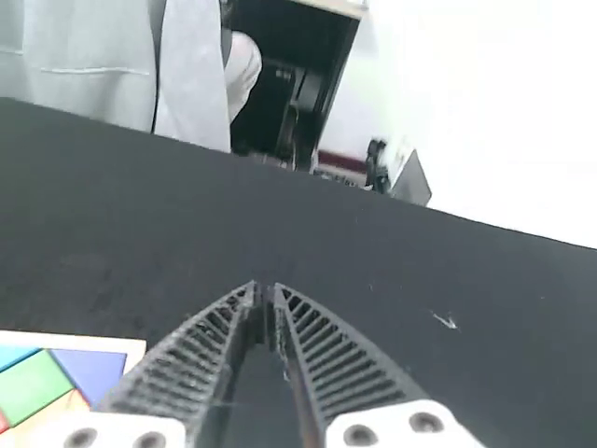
Question: Depth comparison between point x=187, y=218 and point x=291, y=19: which is farther? Use a full sentence.
Answer: Comparing point x=291, y=19 and point x=187, y=218, the more distant object is point x=291, y=19.

Question: Please compare point x=216, y=335 and point x=31, y=322 and say which is nearer to the camera. Use a full sentence.
Answer: In this photo, of point x=216, y=335 and point x=31, y=322, the one closer to the camera is point x=216, y=335.

Question: From where this photo was taken, how far away is point x=513, y=313? Tell me briefly.
Answer: Point x=513, y=313 is at a depth of 40.0 cm.

Question: Could you estimate how far point x=63, y=203 is from the camera? Tell me briefly.
Answer: Point x=63, y=203 sits 37.3 cm from the camera.

Question: Point x=411, y=34 — depth? Tell me briefly.
Answer: Point x=411, y=34 is at a depth of 138.2 cm.

